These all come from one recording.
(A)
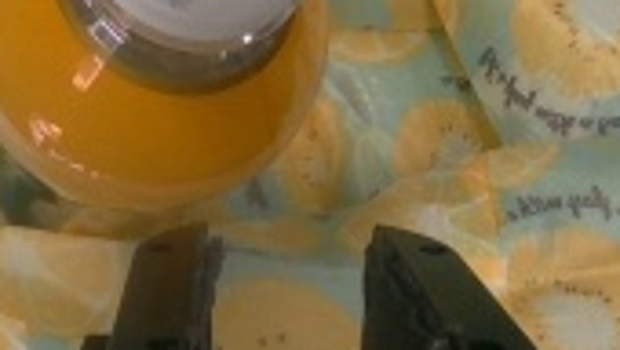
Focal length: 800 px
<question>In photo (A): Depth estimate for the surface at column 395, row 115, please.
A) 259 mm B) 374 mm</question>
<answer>A) 259 mm</answer>
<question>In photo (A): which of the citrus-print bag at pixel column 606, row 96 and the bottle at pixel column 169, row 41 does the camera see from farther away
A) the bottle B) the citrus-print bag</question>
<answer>B) the citrus-print bag</answer>
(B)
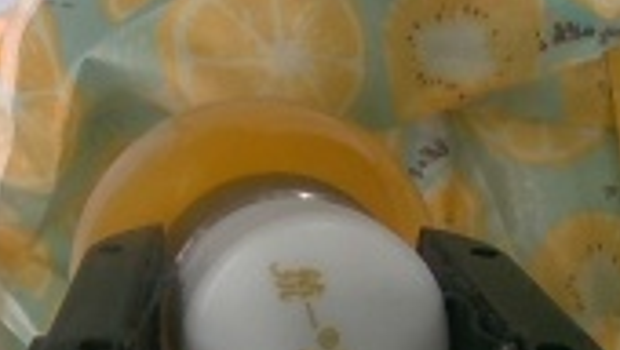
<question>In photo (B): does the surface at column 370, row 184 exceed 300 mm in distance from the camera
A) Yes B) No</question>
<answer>B) No</answer>
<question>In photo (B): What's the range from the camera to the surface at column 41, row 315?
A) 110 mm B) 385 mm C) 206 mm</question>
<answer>C) 206 mm</answer>
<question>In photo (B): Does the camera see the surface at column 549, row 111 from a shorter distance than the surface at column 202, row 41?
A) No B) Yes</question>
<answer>A) No</answer>
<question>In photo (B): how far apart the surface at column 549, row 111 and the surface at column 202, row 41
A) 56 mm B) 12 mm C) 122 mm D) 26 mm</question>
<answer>C) 122 mm</answer>
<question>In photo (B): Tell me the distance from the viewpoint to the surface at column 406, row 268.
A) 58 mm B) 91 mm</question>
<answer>B) 91 mm</answer>
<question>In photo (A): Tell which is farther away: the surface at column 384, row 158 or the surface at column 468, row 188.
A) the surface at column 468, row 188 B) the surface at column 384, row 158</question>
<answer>B) the surface at column 384, row 158</answer>
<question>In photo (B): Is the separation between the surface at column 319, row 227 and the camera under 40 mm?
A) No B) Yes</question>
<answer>A) No</answer>
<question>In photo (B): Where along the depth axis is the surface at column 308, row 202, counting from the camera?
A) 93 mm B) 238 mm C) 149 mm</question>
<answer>A) 93 mm</answer>
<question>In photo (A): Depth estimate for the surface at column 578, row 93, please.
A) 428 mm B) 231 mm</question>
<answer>B) 231 mm</answer>
